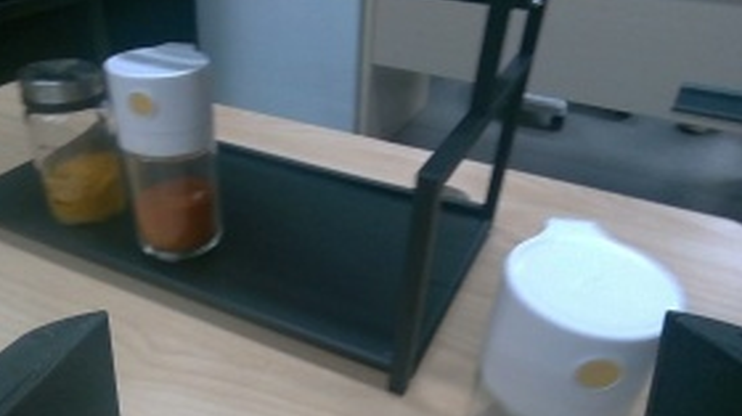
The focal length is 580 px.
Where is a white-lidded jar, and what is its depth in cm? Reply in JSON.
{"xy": [586, 298], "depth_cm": 17.7}
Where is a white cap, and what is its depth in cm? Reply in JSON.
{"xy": [160, 102], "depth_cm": 30.8}
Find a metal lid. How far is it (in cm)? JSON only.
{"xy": [59, 83], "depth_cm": 36.1}
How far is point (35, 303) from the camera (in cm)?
35.8
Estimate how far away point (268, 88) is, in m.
1.91
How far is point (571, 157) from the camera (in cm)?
200.9
